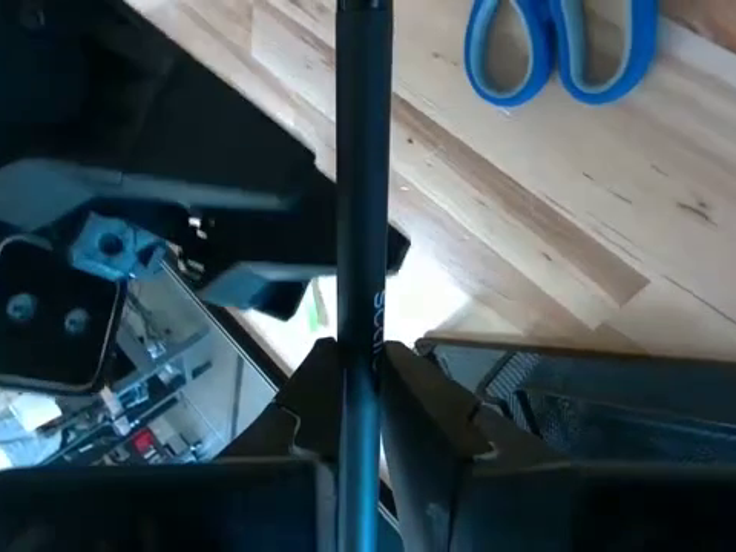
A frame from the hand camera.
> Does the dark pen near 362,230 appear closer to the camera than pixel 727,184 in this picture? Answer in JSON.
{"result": true}
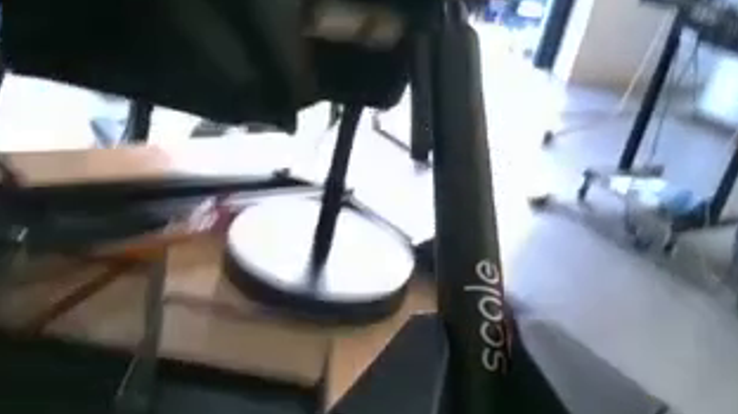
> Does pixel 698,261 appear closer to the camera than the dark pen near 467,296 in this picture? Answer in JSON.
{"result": false}
